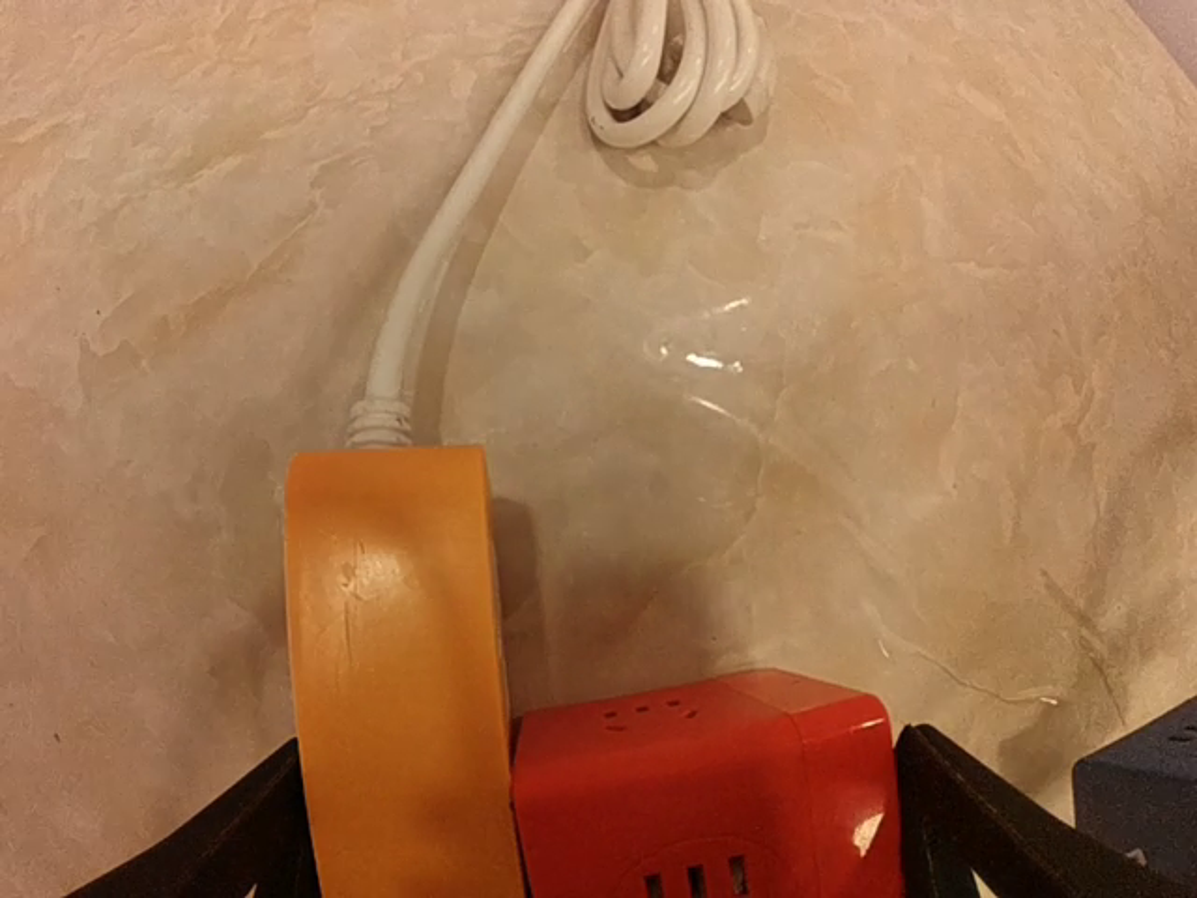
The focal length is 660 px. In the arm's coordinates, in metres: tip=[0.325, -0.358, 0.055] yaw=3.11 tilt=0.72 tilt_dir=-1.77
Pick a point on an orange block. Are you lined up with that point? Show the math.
Orange block: pixel (393, 608)
Going straight down, the gripper lands at: (608, 777)
Gap right in the image ≈ -0.032 m
Gap up in the image ≈ 0.026 m
Image right, in the arm's axes = (cos(yaw), sin(yaw)) = (cos(3.11), sin(3.11)) = (-1.000, 0.032)
Image up, in the arm's axes = (-sin(yaw), cos(yaw)) = (-0.032, -1.000)
Move = gap right × image right + gap up × image up = -0.032 × (-1.000, 0.032) + 0.026 × (-0.032, -1.000) = (0.031, -0.027) m
Target = tip + move = (0.325, -0.358) + (0.031, -0.027) = (0.356, -0.385) m
Distance to move = √(0.031² + (-0.027)²) = 0.041 m
Lined up (within 0.02 m)? 0.041 ≥ 0.02, so no
